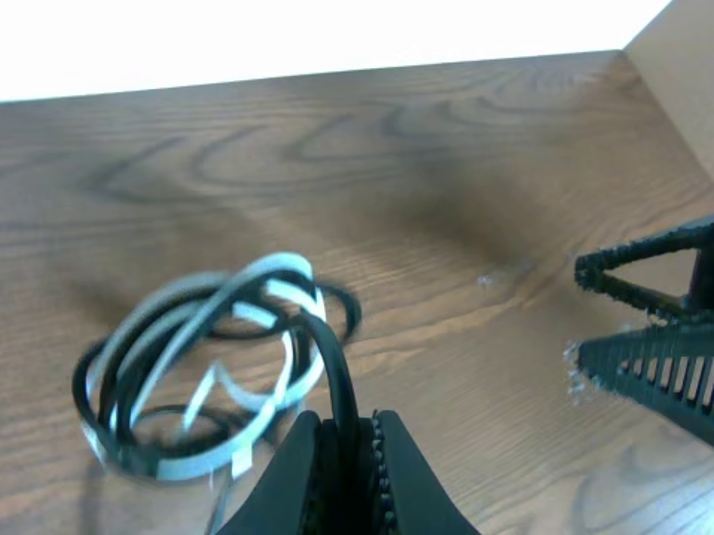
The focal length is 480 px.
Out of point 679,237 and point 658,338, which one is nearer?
point 658,338

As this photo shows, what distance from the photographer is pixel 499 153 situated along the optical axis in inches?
25.29

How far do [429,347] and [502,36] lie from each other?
0.472 m

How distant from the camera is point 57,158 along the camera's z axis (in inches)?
16.92

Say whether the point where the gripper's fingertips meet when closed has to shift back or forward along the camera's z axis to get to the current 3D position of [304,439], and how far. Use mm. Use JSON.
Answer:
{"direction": "back", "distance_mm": 17}

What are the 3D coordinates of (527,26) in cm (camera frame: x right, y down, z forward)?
(24.3, -34.5, 69.0)

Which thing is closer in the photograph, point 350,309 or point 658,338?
point 658,338

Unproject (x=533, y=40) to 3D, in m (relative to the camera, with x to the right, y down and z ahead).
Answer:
(0.267, -0.344, 0.732)

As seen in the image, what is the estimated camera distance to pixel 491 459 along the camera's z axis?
1.521 feet

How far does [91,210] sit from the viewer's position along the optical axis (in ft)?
1.385

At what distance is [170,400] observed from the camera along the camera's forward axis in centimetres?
38.3

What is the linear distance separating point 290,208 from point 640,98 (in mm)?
684

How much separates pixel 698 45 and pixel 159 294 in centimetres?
88.2

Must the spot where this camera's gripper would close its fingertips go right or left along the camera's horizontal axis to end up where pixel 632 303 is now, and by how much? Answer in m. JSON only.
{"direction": "right", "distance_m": 0.159}

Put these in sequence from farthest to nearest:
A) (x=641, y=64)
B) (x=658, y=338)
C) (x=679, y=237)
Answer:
(x=641, y=64) > (x=679, y=237) > (x=658, y=338)

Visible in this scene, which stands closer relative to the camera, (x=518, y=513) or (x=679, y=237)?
(x=679, y=237)

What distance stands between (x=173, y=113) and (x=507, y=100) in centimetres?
46.1

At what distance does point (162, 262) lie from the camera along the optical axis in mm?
427

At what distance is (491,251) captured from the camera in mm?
569

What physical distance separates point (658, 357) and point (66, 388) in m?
0.385

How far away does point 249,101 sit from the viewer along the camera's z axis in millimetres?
532

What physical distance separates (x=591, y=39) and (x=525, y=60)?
0.471 ft

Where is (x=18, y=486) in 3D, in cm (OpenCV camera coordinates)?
(-23.5, 15.2, 32.8)

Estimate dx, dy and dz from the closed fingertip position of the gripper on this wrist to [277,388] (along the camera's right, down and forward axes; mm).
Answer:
(-67, 71, 321)

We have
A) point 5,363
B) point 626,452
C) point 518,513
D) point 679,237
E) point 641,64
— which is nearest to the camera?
point 679,237

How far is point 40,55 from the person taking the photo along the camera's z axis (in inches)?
16.10

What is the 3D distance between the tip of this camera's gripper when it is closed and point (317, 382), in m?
0.344
